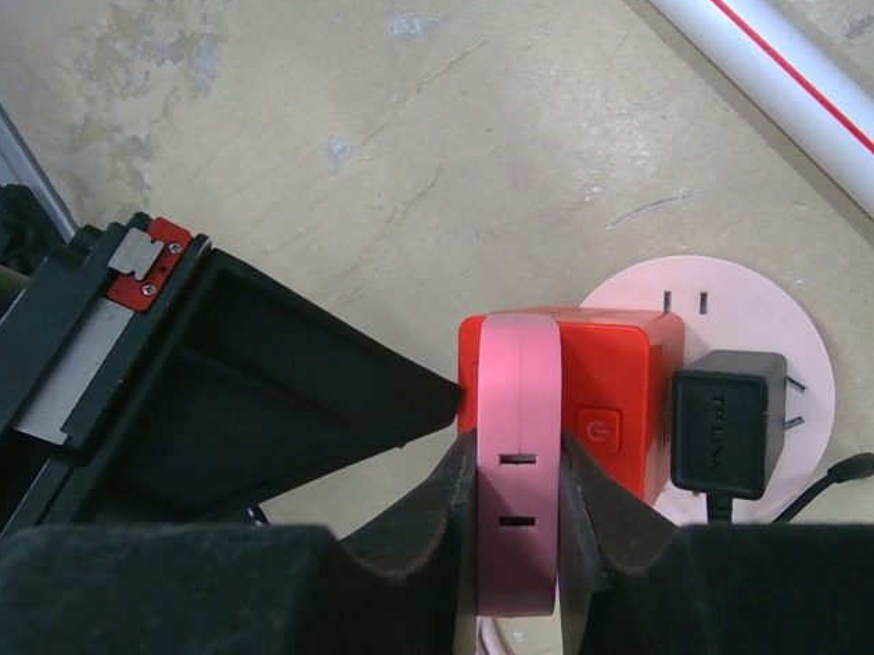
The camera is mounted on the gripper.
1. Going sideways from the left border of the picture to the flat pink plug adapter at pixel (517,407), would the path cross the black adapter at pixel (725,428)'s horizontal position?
no
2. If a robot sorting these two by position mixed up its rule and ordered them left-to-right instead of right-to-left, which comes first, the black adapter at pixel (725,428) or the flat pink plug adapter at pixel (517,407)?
the flat pink plug adapter
